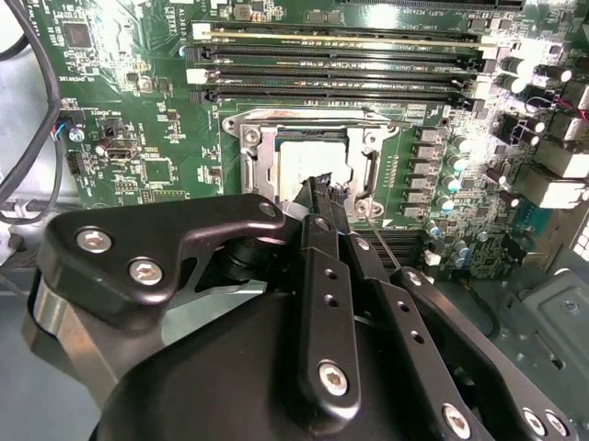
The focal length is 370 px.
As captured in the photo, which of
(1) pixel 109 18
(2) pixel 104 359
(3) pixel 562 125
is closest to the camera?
(2) pixel 104 359

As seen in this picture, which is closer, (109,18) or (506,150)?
(109,18)

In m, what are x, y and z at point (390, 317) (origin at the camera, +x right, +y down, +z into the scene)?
(0.024, 0.024, 0.089)

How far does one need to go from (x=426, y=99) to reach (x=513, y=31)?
0.05m

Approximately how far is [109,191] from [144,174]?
1.05 inches

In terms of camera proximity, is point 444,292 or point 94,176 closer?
point 94,176

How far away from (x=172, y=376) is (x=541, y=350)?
0.23 meters

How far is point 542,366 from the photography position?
0.21 m

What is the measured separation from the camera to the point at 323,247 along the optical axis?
0.365 feet

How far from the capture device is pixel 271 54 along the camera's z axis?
0.19 meters

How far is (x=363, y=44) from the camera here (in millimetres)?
189

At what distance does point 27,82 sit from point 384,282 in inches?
8.69

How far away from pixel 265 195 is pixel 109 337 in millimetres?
162

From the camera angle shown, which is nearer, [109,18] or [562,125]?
[109,18]

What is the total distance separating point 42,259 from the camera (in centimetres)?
7.2

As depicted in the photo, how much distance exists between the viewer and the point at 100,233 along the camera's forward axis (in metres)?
0.08

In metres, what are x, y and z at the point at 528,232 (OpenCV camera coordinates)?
(0.166, 0.011, 0.255)

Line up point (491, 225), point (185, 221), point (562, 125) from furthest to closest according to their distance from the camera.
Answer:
point (491, 225), point (562, 125), point (185, 221)

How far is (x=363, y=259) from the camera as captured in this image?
0.12 m

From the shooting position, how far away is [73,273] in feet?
0.23

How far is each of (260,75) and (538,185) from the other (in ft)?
0.58

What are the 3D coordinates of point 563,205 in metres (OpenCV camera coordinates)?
(0.162, -0.007, 0.216)

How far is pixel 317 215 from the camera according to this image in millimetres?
133
